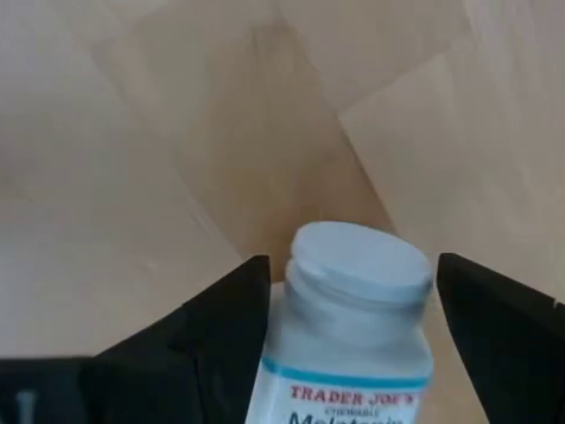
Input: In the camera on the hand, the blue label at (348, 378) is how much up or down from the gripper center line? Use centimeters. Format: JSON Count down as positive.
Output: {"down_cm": 1.5}
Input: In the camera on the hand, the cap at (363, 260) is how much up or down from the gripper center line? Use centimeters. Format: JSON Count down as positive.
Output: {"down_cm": -0.8}
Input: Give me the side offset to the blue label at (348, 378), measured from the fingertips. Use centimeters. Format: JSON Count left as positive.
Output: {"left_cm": 0.3}
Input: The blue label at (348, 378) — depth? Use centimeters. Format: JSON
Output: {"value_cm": 9.3}
